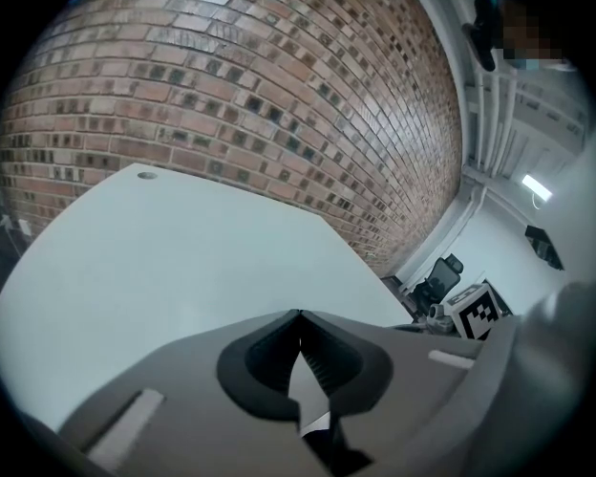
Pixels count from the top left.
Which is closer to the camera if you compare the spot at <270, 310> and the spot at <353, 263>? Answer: It looks like the spot at <270, 310> is nearer.
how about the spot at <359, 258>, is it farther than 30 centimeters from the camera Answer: yes
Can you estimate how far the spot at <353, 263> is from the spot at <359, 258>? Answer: About 7.4 centimeters, straight-line.
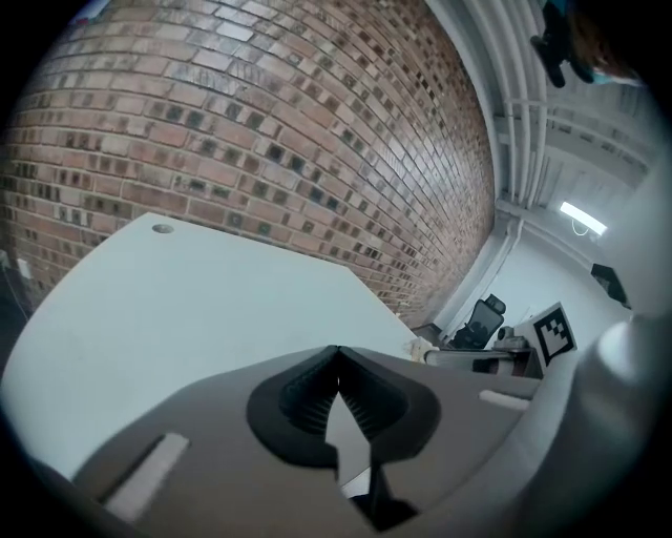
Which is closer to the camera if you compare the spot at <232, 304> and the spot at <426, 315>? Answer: It looks like the spot at <232, 304> is nearer.
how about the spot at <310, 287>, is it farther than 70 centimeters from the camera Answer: no
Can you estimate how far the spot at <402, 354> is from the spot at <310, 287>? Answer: About 30.6 centimeters, straight-line.
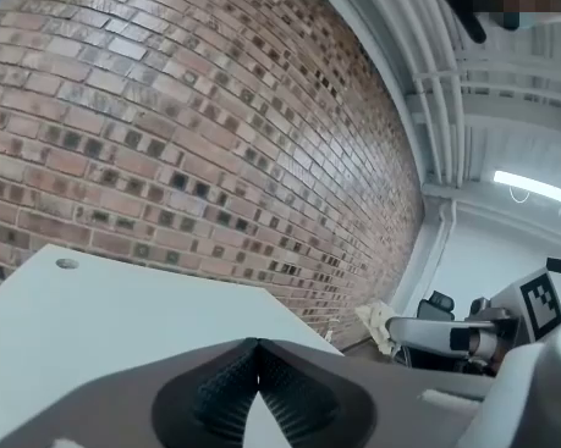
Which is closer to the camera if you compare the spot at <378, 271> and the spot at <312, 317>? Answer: It looks like the spot at <312, 317> is nearer.
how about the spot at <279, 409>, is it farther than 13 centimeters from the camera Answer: no
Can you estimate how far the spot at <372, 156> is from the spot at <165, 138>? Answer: About 122.9 centimeters, straight-line.
